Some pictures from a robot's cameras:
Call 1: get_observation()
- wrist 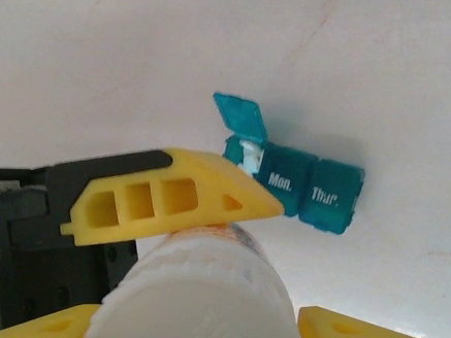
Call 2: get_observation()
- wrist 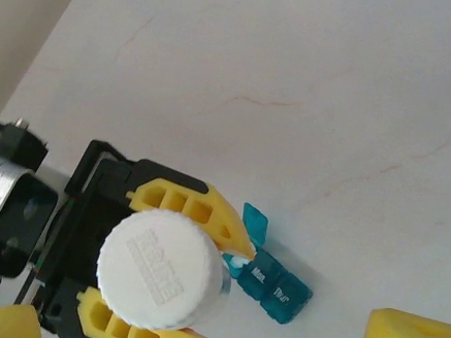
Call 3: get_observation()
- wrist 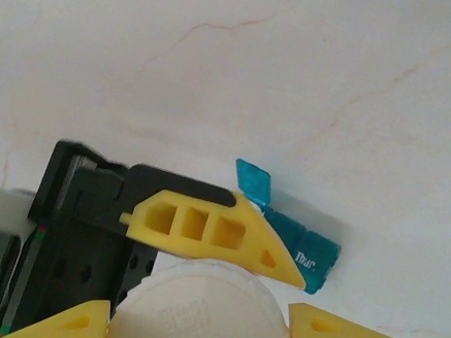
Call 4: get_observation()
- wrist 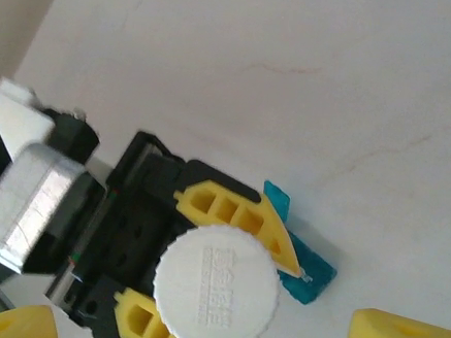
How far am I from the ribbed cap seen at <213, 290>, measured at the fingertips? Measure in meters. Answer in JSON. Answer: {"estimate_m": 0.035}
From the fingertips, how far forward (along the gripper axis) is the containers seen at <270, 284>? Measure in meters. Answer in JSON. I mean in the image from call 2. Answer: {"estimate_m": 0.210}
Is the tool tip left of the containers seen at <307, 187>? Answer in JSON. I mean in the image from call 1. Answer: {"estimate": true}
